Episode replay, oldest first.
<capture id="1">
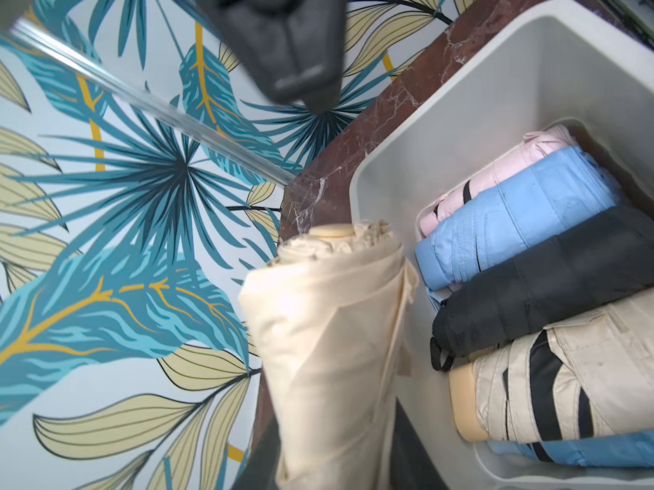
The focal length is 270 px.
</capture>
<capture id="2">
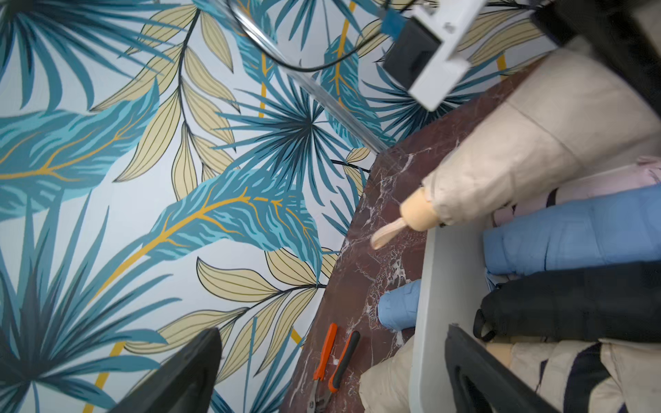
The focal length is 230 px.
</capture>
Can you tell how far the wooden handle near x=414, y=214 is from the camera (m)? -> About 0.179 m
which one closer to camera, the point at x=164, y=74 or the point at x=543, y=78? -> The point at x=543, y=78
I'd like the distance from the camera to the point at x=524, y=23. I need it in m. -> About 0.485 m
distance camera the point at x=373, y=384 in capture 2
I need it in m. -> About 0.332 m
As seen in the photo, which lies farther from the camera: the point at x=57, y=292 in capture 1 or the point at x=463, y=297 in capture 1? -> The point at x=57, y=292 in capture 1
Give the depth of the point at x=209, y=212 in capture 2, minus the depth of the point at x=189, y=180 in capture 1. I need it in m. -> -0.114 m
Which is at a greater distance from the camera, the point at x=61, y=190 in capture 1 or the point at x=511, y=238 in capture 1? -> The point at x=61, y=190 in capture 1
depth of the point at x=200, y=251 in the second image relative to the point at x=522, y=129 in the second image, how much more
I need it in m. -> About 0.450 m
